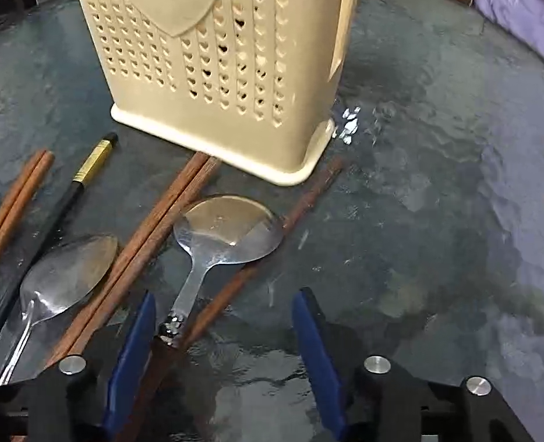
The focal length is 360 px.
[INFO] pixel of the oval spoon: (60, 273)
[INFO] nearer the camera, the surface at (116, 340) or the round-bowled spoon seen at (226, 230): The surface at (116, 340).
